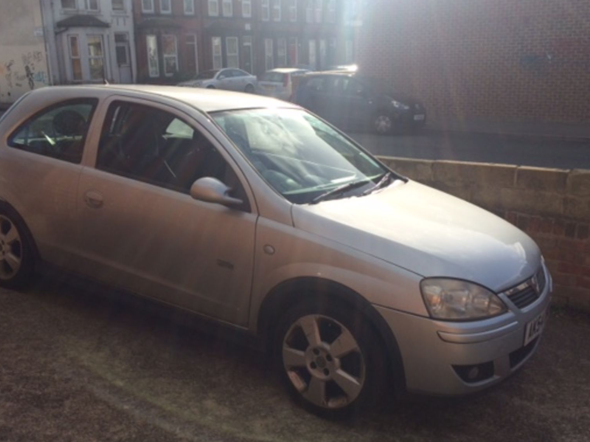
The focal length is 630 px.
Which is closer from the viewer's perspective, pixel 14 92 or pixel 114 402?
pixel 114 402

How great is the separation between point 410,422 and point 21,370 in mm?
2345

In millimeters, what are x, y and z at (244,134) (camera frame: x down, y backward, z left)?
(-554, -4004, 321)

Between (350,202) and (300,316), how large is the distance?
0.77 meters

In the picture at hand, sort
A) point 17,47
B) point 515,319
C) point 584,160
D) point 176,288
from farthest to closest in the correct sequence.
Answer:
point 17,47 > point 584,160 > point 176,288 > point 515,319

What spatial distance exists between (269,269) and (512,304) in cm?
130

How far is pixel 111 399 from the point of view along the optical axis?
3.56 meters

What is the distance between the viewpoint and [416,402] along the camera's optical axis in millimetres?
3392

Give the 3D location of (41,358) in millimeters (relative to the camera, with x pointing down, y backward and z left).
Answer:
(882, -3996, 1618)

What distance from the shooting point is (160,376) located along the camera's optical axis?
12.6ft

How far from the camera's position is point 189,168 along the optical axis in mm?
3971

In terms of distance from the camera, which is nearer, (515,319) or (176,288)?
(515,319)

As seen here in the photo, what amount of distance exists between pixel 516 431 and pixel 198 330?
1909mm

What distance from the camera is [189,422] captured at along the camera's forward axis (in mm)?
3381

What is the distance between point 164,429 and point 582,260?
3465 mm

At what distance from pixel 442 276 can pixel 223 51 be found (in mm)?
41084

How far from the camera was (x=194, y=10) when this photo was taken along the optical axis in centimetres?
3959

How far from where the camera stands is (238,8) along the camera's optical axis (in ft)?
142

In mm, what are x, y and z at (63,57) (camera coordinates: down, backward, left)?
(-8601, -32493, 12153)

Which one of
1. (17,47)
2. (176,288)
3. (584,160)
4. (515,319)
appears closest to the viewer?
(515,319)

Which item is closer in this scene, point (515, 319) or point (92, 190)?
point (515, 319)

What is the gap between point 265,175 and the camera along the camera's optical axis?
3733 mm

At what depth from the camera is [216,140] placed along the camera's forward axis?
382 centimetres
